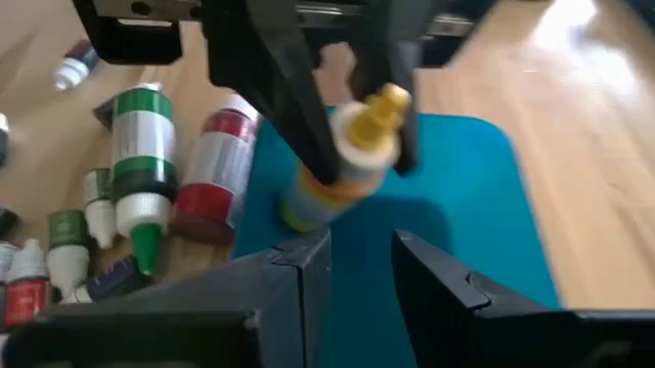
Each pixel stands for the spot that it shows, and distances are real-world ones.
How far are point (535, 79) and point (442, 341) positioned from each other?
30.5 centimetres

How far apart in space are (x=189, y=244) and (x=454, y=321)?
0.545 ft

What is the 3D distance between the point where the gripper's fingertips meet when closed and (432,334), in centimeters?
4.0

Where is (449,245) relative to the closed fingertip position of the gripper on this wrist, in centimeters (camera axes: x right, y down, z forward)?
(5.2, 1.5, 7.1)

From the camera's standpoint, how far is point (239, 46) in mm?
117

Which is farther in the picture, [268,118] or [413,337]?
[268,118]

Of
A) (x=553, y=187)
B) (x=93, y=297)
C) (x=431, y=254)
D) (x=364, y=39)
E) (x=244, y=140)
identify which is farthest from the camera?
(x=553, y=187)

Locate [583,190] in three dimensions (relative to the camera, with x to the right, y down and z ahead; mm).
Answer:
(176, 5, 231)

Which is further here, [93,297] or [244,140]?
[244,140]

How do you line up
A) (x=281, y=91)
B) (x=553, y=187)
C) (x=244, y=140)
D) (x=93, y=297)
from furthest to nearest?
(x=553, y=187), (x=244, y=140), (x=93, y=297), (x=281, y=91)

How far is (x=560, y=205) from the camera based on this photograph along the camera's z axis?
22.3 centimetres

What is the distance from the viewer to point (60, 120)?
0.232 m

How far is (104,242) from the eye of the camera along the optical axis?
17.8 cm

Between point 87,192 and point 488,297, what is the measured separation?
215 mm

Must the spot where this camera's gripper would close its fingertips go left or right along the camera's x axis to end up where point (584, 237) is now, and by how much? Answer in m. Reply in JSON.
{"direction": "right", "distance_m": 0.150}

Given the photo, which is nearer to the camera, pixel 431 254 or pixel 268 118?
pixel 431 254

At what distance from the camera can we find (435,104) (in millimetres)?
268

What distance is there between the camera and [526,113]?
0.270 metres

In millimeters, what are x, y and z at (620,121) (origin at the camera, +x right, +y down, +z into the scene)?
(239, -52, 274)

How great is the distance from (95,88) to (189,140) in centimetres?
9.4

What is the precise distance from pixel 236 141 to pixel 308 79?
100 millimetres

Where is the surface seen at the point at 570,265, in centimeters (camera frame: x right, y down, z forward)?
(14.3, 4.9, 19.9)

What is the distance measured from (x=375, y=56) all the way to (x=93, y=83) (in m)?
0.240

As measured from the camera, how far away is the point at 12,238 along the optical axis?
0.606 ft

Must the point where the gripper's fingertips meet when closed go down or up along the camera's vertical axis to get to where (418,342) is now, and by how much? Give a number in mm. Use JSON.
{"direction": "down", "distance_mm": 21}

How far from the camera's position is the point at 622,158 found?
0.822 ft

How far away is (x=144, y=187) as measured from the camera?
0.174 m
